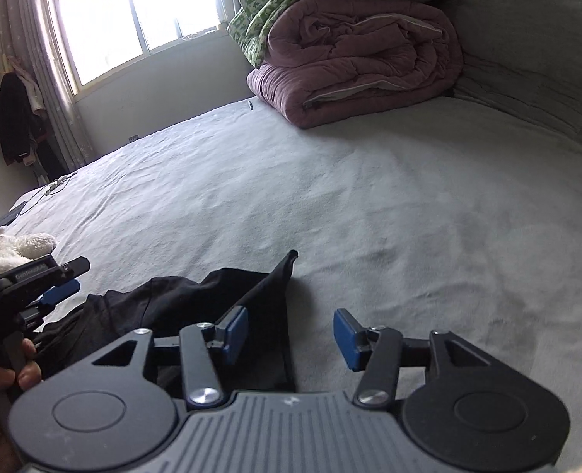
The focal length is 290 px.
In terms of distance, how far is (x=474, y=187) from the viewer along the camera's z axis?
0.29 metres

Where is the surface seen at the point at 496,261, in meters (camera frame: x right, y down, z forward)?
(0.177, 0.020, 0.201)

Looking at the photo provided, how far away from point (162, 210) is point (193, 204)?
6.0 centimetres

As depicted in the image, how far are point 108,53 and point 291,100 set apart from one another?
88.46 inches

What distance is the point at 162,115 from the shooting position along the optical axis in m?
1.97

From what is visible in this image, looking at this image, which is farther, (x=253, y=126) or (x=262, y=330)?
(x=253, y=126)

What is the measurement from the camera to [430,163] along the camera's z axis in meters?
0.35

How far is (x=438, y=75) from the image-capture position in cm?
58.2

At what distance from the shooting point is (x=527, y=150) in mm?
319

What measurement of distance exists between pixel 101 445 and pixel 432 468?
0.06 meters

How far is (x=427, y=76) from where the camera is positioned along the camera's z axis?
0.57 metres

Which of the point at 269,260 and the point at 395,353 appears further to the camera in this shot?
the point at 269,260

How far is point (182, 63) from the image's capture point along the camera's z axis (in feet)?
5.89

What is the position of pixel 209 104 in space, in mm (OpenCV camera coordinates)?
(-625, -1026, 1999)

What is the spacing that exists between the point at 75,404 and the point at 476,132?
22.14 inches

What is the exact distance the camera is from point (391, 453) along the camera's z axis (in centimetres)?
3.8

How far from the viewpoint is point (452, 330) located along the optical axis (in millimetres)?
170

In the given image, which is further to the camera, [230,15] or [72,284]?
[230,15]

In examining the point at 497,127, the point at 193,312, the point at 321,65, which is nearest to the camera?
the point at 193,312

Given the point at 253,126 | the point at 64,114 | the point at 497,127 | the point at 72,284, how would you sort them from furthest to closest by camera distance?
the point at 64,114 → the point at 253,126 → the point at 497,127 → the point at 72,284

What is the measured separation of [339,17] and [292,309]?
0.64 m

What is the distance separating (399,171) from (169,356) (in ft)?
1.13

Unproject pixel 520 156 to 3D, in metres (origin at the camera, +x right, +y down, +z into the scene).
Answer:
(0.337, -0.120, 0.310)
